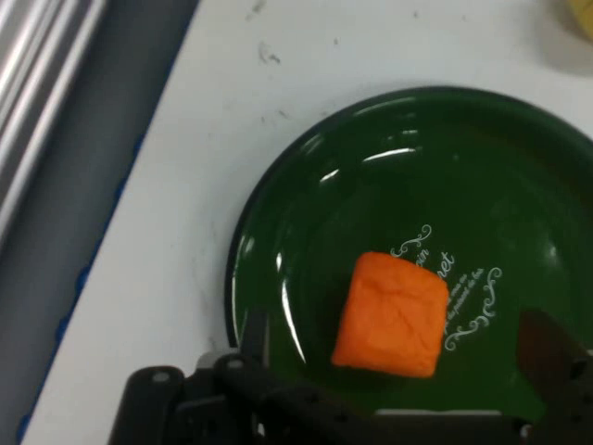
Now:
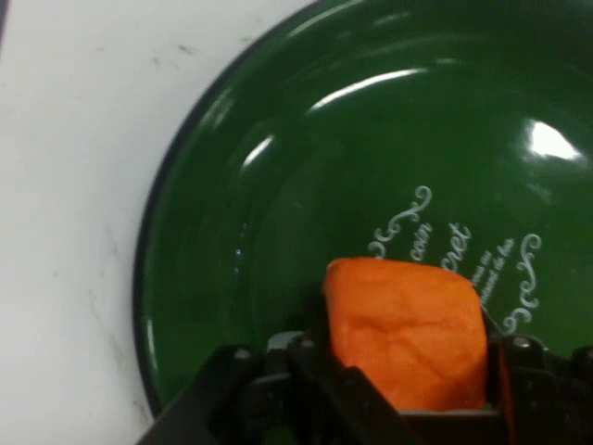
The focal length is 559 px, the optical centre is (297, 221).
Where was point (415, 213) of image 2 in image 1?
[419, 241]
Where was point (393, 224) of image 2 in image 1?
[403, 247]
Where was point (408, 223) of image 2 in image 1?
[413, 247]
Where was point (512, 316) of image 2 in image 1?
[475, 320]
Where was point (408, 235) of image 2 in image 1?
[412, 255]
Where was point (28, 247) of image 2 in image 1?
[157, 225]
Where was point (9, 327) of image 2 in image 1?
[135, 276]
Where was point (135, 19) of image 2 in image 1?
[254, 92]
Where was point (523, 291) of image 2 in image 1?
[485, 305]
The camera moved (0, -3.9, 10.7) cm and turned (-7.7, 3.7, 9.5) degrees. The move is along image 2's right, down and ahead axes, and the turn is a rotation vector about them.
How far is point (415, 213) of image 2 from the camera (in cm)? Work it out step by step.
In image 1: (419, 241)
Lens distortion: small
With the camera's turn undone = (419, 241) rotated by (7.7, -3.7, -9.5) degrees = (378, 149)
Disparity in y = 149 - 213 = -64 px
Pixels from centre = 149 - 221 = -72 px
Depth = (focal length * move down - pixels from centre * move ahead) / disparity = (559 * (-3.9) - (-72) * 10.7) / (-64) = (-2180.1 - (-770.4)) / (-64) = -1409.7 / (-64) = 22.0 cm
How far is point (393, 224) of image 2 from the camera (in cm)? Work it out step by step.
In image 1: (403, 247)
Lens distortion: small
With the camera's turn undone = (403, 247) rotated by (7.7, -3.7, -9.5) degrees = (363, 157)
Disparity in y = 157 - 224 = -67 px
Pixels from centre = 157 - 221 = -64 px
Depth = (focal length * move down - pixels from centre * move ahead) / disparity = (559 * (-3.9) - (-64) * 10.7) / (-67) = (-2180.1 - (-684.8)) / (-67) = -1495.3 / (-67) = 22.3 cm
